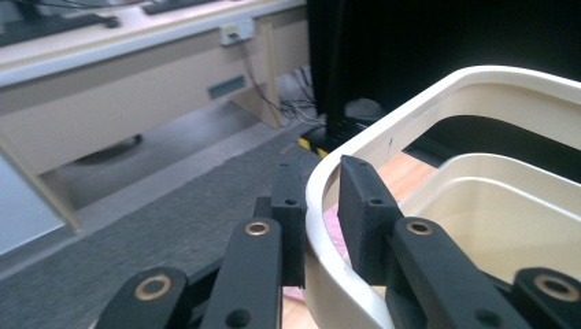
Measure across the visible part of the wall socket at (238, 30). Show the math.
True span ≈ 16.1 cm
Edge pixels: (220, 36), (252, 27)
Span in pixels = √((252 − 220)² + (36 − 27)²) = 33 px
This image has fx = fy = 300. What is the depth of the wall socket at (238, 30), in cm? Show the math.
Depth = focal length × true span ÷ span in pixels = 300 × 16.1 ÷ 33 = 146.4 cm
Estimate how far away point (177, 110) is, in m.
1.400
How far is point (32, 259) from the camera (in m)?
1.222
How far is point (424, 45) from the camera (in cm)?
125.9
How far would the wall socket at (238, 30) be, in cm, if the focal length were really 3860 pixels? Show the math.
Depth = focal length × true span ÷ span in pixels = 3860 × 16.1 ÷ 33 = 1883.2 cm
